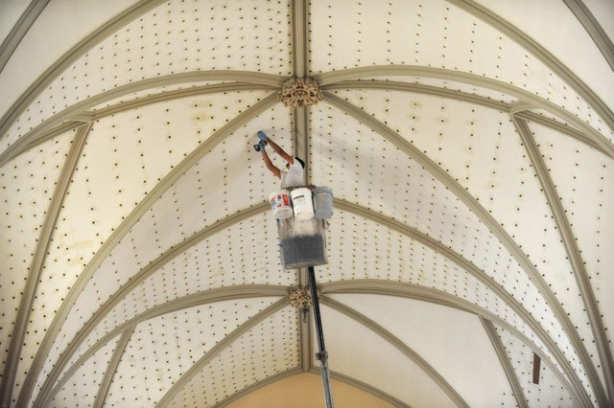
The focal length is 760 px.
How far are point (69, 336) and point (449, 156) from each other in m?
6.37

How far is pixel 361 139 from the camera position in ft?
38.7

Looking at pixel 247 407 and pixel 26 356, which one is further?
pixel 247 407

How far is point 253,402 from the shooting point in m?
16.9

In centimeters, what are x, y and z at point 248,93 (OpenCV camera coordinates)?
(-84, -161, 1109)

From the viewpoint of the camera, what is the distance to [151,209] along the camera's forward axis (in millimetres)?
11641

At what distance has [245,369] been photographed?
16.4 meters

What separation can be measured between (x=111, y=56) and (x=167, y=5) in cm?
92

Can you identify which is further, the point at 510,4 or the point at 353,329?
the point at 353,329

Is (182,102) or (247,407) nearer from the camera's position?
(182,102)

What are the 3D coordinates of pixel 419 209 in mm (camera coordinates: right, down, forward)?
(1826, 85, 12352)

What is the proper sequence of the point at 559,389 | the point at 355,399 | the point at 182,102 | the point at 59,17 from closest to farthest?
the point at 59,17 → the point at 182,102 → the point at 559,389 → the point at 355,399

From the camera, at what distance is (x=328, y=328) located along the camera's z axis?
52.1 feet

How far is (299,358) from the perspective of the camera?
17.0 metres

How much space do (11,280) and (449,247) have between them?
6751mm

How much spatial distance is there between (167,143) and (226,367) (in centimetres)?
644

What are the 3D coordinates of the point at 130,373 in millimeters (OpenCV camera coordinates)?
(-3310, 3184, 14336)

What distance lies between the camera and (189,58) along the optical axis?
33.3 ft

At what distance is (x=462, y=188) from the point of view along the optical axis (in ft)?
38.1

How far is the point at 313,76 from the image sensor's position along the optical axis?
36.4 ft

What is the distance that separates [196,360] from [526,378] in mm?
6393

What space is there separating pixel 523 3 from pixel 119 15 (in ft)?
15.2

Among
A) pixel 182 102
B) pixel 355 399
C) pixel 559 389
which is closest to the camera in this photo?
pixel 182 102
